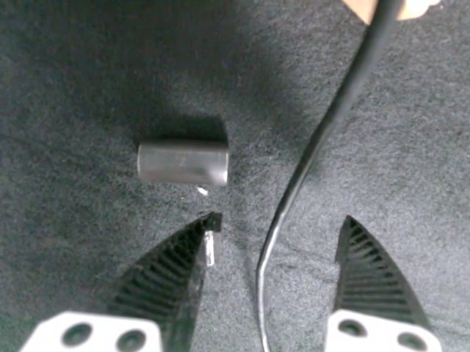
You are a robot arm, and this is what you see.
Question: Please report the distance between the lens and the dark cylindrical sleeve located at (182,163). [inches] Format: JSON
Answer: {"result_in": 6.1}

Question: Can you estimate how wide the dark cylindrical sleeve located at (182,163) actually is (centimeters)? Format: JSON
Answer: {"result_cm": 2.0}

